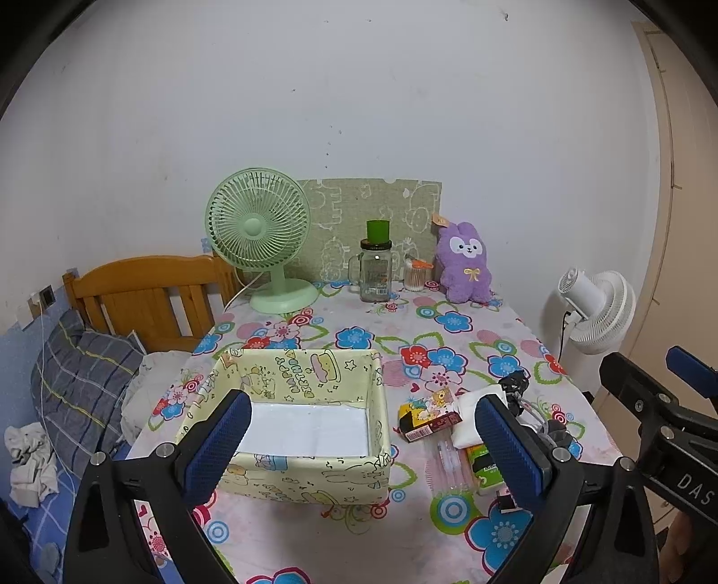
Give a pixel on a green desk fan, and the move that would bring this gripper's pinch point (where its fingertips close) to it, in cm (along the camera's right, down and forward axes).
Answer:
[260,233], offset (-18.8, -18.5, 34.8)

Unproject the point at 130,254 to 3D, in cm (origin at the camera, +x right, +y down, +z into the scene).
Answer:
(-79.5, -20.3, 68.5)

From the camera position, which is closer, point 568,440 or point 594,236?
point 568,440

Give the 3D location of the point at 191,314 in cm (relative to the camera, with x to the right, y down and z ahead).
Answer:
(-55.2, 0.2, 77.8)

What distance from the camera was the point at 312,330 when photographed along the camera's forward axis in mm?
545

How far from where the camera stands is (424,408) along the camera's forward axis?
31.6 cm

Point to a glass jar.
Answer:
[376, 270]

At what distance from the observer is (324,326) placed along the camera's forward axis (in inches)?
22.06

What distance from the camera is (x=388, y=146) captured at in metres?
0.61

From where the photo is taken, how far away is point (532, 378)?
399 millimetres

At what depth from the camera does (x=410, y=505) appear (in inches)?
9.34

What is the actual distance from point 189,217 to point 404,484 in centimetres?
82.7

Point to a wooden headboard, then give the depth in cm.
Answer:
[147, 295], 73.3 cm

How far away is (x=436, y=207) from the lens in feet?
2.25

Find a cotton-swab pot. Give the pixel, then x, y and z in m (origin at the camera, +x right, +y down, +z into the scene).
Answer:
[418, 275], at (0.142, -0.098, 0.687)

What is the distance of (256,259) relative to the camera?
20.28 inches

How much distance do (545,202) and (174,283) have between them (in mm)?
1180

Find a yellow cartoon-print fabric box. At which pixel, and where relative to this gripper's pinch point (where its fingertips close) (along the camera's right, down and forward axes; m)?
(304, 476), offset (-0.048, 0.101, 0.070)

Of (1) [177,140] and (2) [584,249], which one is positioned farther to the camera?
(2) [584,249]

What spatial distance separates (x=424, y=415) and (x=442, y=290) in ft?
1.54

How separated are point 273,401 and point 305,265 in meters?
0.48

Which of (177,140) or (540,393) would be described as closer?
(540,393)
